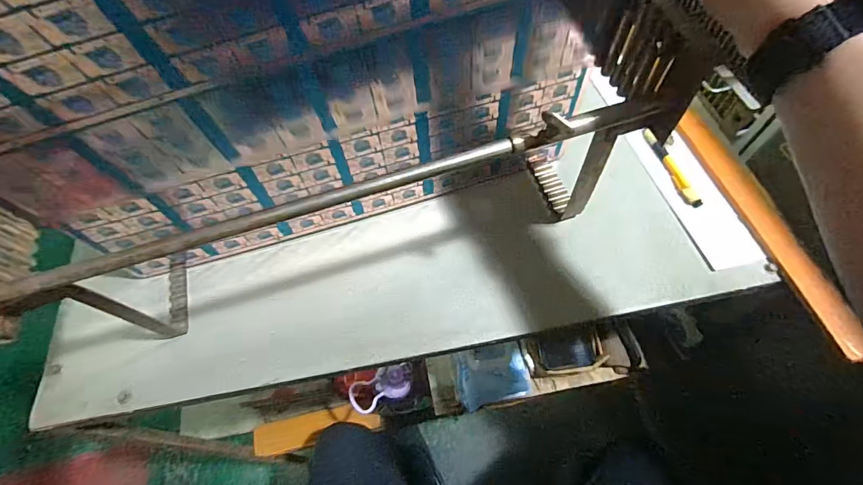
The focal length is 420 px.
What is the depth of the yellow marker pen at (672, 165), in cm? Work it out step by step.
Edge pixels: (647, 128), (697, 207)
Physical span across the line of sight ≈ 11.2 cm
Apparent span = √((697 − 647)² + (207 − 128)²) = 93 px
Distance = focal length × physical span / apparent span = 420 × 11.2 / 93 = 50.6 cm
